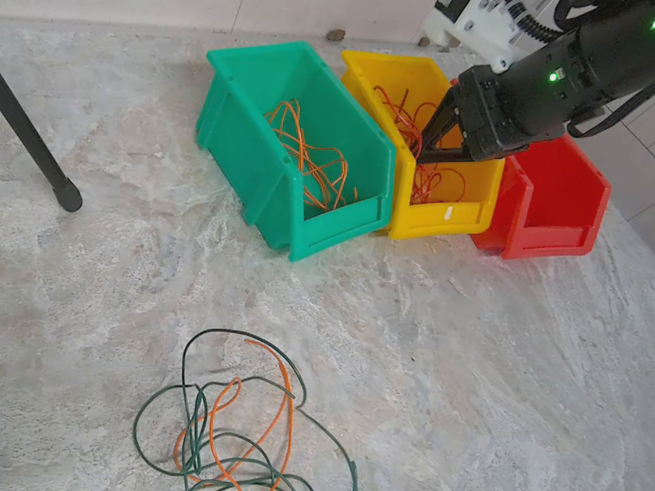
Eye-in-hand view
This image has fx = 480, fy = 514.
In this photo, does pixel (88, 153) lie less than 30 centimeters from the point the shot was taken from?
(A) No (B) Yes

(A) No

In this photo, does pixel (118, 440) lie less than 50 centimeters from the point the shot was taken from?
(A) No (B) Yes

(B) Yes

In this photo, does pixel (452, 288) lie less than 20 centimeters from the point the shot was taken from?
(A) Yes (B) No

(B) No

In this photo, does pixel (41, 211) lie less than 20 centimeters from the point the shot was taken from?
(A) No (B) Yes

(A) No

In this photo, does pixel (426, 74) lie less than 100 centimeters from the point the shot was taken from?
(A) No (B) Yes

(B) Yes

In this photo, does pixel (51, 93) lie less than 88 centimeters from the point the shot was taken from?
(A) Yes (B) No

(A) Yes

